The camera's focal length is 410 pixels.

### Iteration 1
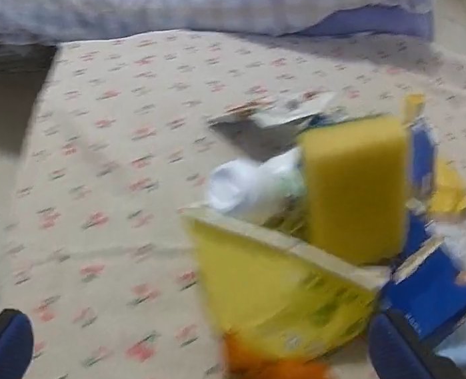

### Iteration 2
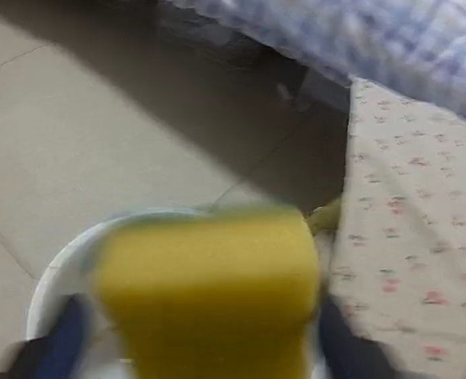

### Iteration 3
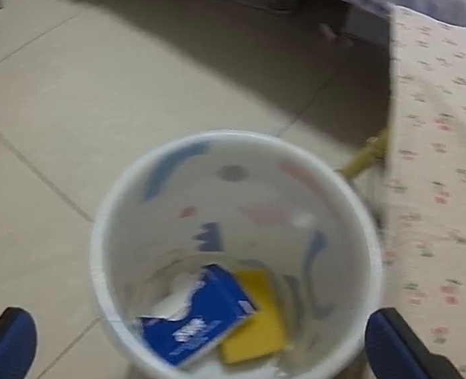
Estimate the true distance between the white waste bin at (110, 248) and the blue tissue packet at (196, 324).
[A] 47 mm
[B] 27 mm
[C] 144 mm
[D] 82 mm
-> C
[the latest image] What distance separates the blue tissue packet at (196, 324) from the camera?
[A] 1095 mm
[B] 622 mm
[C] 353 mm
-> C
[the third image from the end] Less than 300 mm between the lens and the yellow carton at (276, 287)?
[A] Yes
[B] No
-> A
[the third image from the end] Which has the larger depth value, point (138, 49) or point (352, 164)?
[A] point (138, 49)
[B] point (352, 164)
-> A
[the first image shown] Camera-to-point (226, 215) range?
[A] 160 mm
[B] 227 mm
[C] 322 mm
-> B
